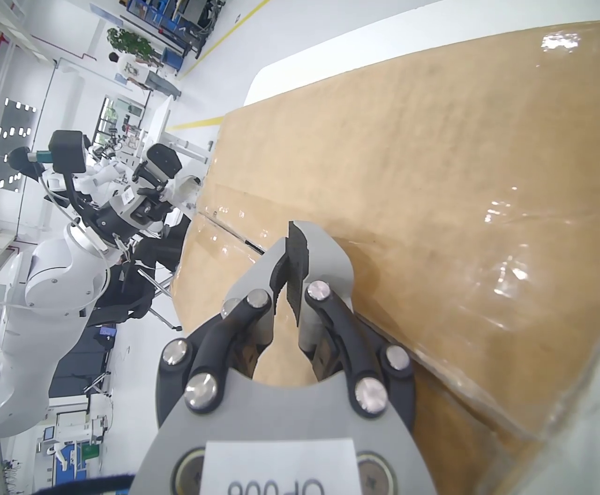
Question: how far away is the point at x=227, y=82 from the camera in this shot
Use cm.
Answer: 265.2 cm

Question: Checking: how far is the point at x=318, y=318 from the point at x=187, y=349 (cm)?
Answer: 4.3 cm

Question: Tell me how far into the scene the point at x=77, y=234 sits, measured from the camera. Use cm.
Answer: 28.4 cm

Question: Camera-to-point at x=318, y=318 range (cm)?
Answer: 8.0 cm

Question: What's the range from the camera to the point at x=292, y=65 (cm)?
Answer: 48.3 cm

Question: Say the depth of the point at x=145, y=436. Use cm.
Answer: 250.7 cm

